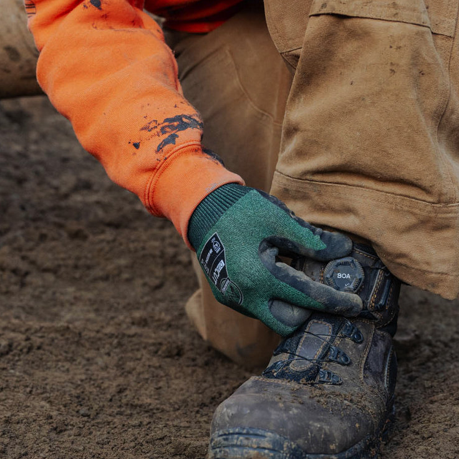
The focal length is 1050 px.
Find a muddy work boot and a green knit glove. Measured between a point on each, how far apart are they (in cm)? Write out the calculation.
Muddy work boot: pixel (318, 387), depth ~ 105.0 cm
Green knit glove: pixel (254, 263), depth ~ 103.9 cm
Offset in the image plane ~ 14.0 cm
Depth offset = 105.0 - 103.9 = 1.1 cm
Total distance = sqrt(offset in the image plane**2 + depth offset**2) = sqrt(14.0**2 + 1.1**2) = 14.0 cm
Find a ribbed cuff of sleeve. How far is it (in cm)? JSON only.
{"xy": [185, 185], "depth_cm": 107.6}
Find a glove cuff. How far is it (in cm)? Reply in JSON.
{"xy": [212, 211], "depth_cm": 105.8}
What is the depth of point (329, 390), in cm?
105.0
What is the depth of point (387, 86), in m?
1.035
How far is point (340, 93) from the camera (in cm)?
105.8
